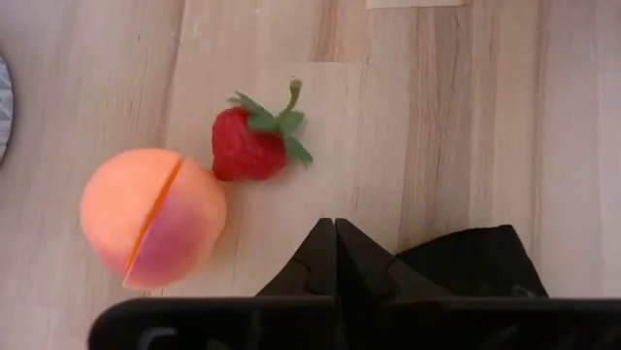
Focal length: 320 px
Compared to the peach-coloured ball, is the strawberry at (x=255, y=145) more to the left or to the right in this photo?

right

What vertical direction in the picture is the peach-coloured ball from the strawberry at (x=255, y=145), up or down?

down

Is the width of the peach-coloured ball larger than 6.2cm?

no

